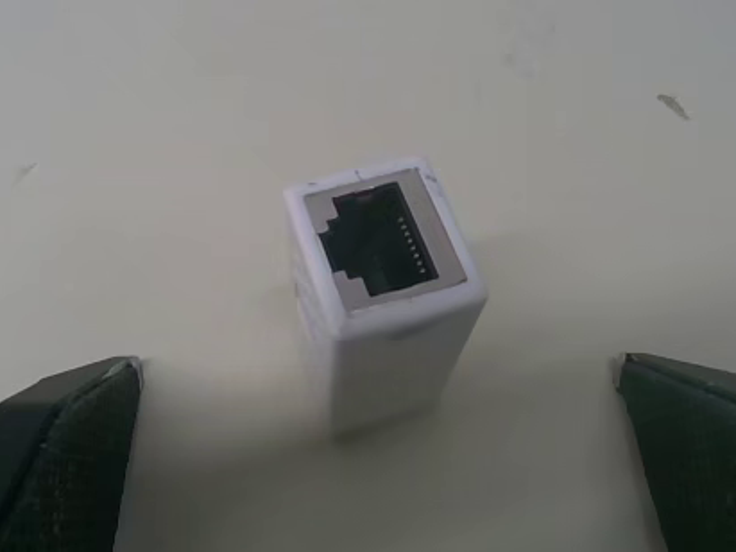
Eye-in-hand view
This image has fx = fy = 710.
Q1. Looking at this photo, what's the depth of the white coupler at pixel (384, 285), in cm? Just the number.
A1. 8.1

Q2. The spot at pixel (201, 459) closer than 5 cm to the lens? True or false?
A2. False

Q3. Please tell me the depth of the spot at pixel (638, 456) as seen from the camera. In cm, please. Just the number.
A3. 10.0

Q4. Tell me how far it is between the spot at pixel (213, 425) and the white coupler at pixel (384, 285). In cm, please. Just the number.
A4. 3.5

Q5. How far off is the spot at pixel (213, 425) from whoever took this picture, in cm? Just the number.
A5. 9.7

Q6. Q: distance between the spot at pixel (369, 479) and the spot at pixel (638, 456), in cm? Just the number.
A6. 3.8

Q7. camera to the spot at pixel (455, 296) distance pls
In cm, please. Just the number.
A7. 7.7

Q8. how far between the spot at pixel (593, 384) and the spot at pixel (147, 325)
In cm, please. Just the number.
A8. 6.6

